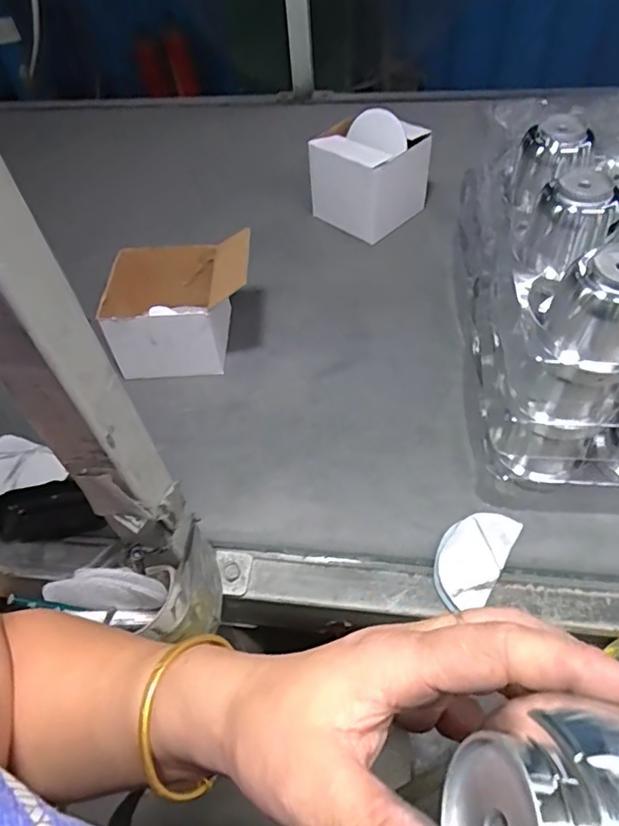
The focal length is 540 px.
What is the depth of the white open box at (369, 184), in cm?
80.6
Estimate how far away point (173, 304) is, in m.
0.59
